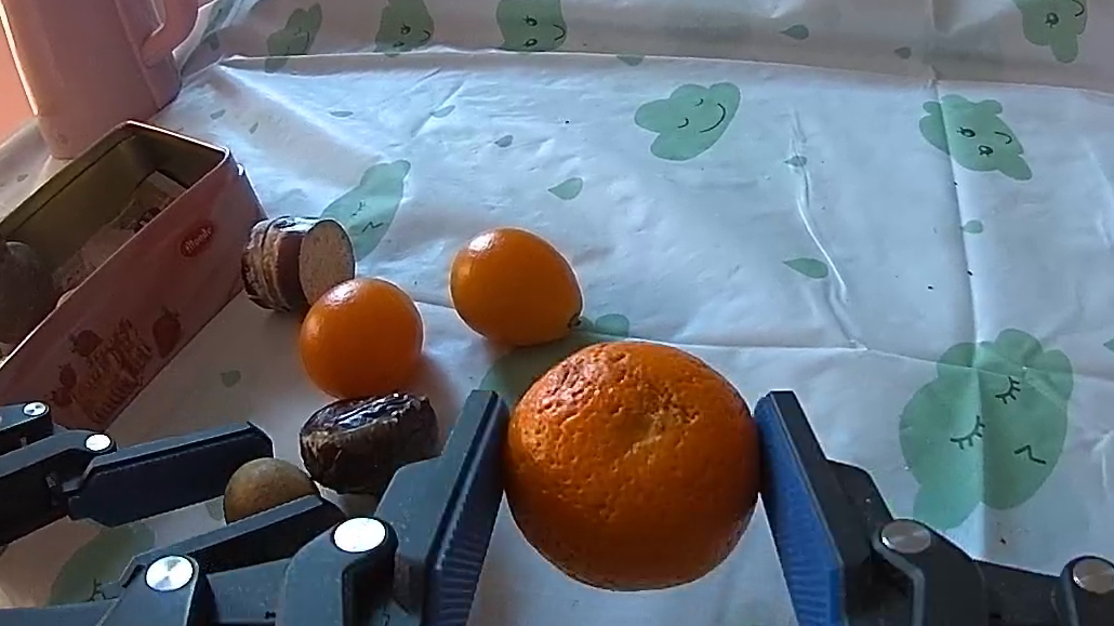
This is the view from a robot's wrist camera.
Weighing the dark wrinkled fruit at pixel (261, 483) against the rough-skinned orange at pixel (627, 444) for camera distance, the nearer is the rough-skinned orange.
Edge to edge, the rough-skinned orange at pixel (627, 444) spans 4 centimeters.
